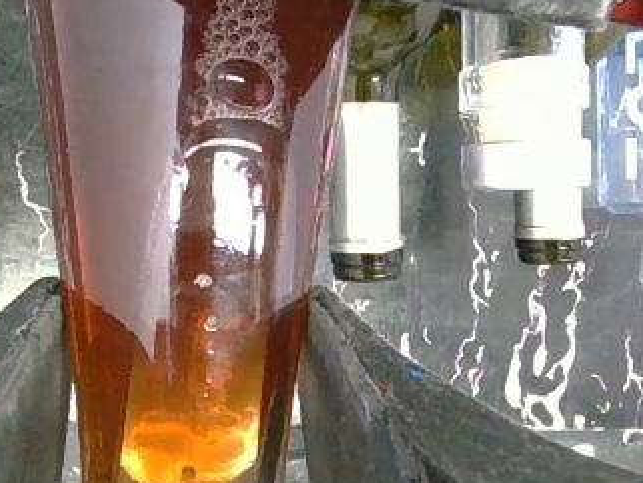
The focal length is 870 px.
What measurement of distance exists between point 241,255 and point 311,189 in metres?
0.01

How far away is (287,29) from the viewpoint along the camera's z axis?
115mm

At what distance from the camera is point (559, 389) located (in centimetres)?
46.7

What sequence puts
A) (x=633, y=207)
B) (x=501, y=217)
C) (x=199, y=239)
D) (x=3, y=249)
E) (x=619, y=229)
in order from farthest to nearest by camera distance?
(x=619, y=229) > (x=501, y=217) > (x=633, y=207) > (x=3, y=249) > (x=199, y=239)

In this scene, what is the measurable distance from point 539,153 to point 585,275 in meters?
0.25

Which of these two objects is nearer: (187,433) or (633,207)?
(187,433)

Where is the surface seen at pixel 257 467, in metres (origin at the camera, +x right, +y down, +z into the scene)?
(-0.010, 0.032, 0.125)

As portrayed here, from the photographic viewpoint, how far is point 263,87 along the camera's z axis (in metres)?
0.12

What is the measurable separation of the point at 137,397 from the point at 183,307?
1.4cm

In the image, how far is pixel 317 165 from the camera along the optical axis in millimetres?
124

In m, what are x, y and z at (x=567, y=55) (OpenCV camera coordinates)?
(0.064, -0.049, 0.237)

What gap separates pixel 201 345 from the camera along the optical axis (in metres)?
0.12

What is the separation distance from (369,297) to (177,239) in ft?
0.97

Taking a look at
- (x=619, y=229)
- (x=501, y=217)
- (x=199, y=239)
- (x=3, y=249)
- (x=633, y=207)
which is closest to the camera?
(x=199, y=239)

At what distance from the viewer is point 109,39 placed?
0.11m

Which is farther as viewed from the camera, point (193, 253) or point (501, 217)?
point (501, 217)

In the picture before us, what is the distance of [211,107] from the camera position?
0.373 feet

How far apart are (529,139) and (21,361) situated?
164mm

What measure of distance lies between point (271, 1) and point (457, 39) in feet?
1.06

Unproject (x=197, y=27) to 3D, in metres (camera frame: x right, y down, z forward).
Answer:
(-0.016, -0.028, 0.111)

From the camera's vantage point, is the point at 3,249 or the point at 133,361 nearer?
the point at 133,361

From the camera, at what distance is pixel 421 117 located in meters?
0.42

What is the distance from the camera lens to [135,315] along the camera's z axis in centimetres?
11.7
